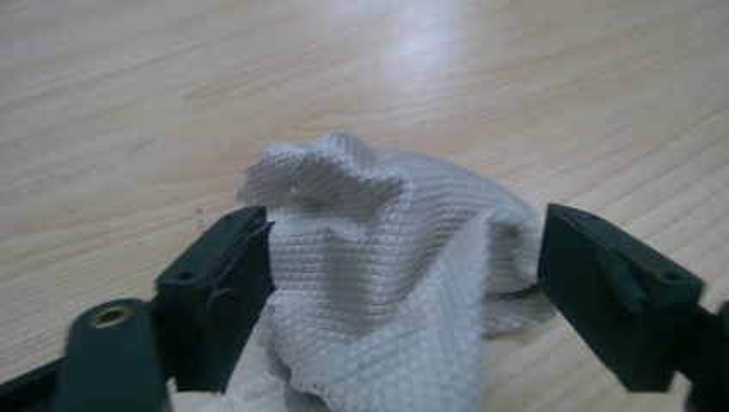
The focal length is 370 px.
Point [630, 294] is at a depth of 6.6 cm.
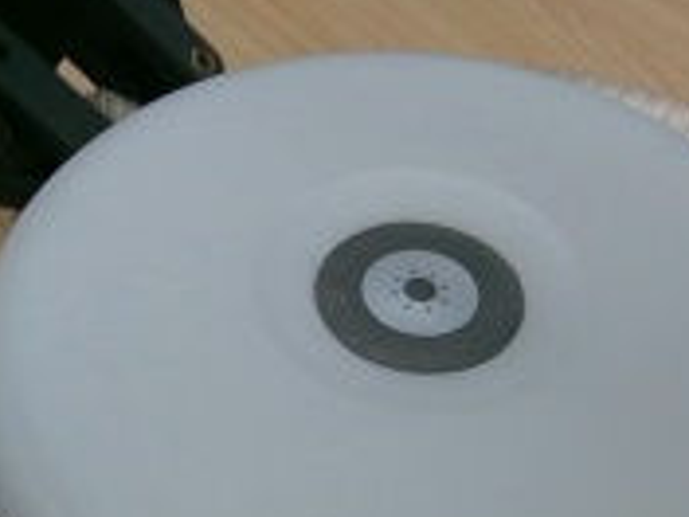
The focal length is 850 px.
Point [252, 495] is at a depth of 6.0 cm.
